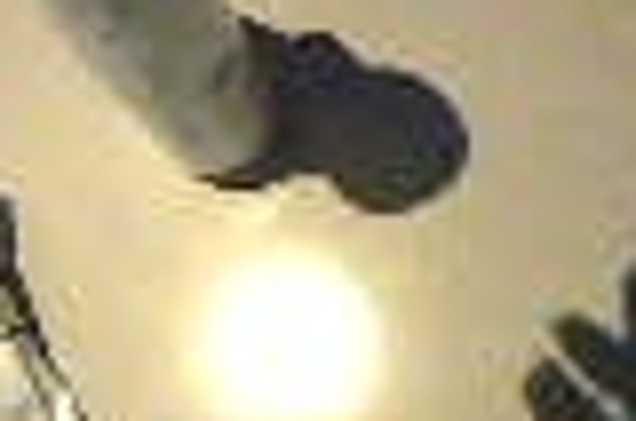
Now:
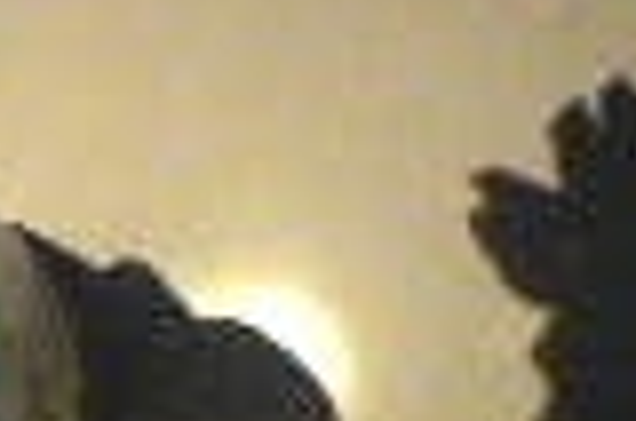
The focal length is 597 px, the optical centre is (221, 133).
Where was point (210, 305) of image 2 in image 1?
[373, 61]
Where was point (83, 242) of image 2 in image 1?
[277, 22]
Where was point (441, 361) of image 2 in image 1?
[533, 102]
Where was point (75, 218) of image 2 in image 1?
[272, 7]
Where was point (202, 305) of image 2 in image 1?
[367, 61]
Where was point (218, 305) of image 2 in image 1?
[379, 61]
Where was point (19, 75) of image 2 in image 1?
out of view
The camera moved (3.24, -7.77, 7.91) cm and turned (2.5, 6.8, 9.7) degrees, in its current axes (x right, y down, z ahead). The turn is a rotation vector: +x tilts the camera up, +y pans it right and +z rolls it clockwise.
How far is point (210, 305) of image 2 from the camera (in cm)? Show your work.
Same point in image 1: (373, 61)
Lens distortion: small
With the camera's turn undone = (373, 61) rotated by (-2.5, -6.8, -9.7) degrees = (288, 70)
Shift in y = 70 - 305 = -235 px
Pixels from centre = 70 - 133 = -63 px
Depth = (focal length * move down - pixels from centre * move ahead) / shift = (597 * (-7.77) - (-63) * 7.91) / (-235) = (-4638.69 - (-498.33)) / (-235) = -4140.36 / (-235) = 17.6 cm
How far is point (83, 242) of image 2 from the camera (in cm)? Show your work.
Same point in image 1: (277, 22)
Lens distortion: small
With the camera's turn undone = (277, 22) rotated by (-2.5, -6.8, -9.7) degrees = (189, 47)
Shift in y = 47 - 242 = -195 px
Pixels from centre = 47 - 133 = -86 px
Depth = (focal length * move down - pixels from centre * move ahead) / shift = (597 * (-7.77) - (-86) * 7.91) / (-195) = (-4638.69 - (-680.26)) / (-195) = -3958.43 / (-195) = 20.3 cm
